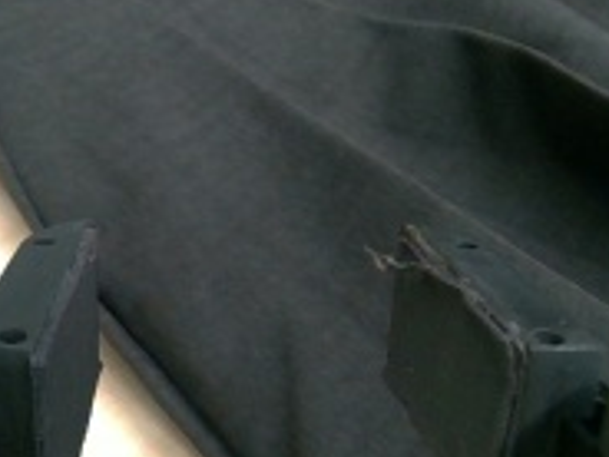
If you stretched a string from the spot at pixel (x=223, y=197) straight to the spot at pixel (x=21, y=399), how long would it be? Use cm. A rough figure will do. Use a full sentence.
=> The distance from the spot at pixel (x=223, y=197) to the spot at pixel (x=21, y=399) is 13 centimeters.
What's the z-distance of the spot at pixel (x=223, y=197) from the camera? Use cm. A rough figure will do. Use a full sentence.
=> The depth of the spot at pixel (x=223, y=197) is 20 centimeters.
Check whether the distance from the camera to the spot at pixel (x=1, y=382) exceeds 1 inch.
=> Yes.
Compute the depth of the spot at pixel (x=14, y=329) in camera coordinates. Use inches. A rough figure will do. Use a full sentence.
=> In this image, the depth of the spot at pixel (x=14, y=329) is roughly 3 inches.
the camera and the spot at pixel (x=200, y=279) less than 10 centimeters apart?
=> No.
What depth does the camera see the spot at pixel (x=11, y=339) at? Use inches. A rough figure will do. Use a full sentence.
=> Relative to the camera, the spot at pixel (x=11, y=339) sits at a depth of 3 inches.
